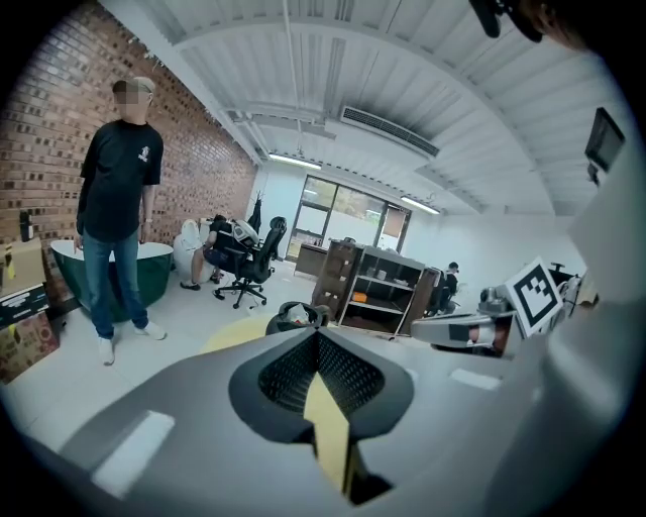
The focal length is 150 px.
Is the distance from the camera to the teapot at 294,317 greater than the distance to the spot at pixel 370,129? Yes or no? no
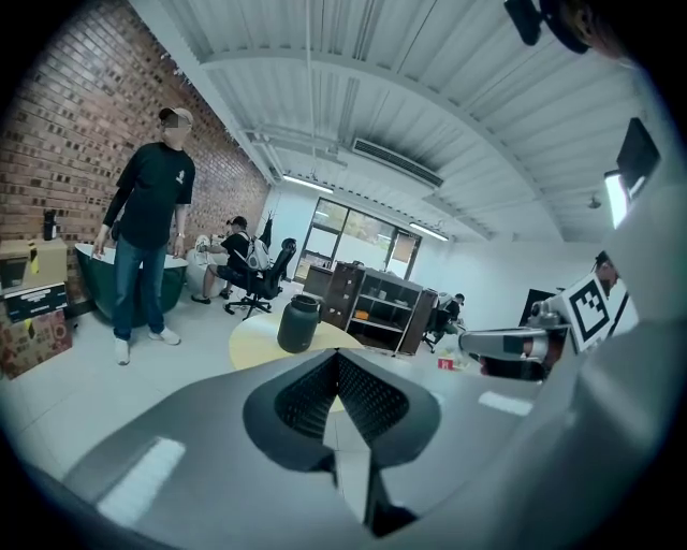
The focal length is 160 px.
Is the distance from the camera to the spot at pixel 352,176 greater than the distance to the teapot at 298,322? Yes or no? yes
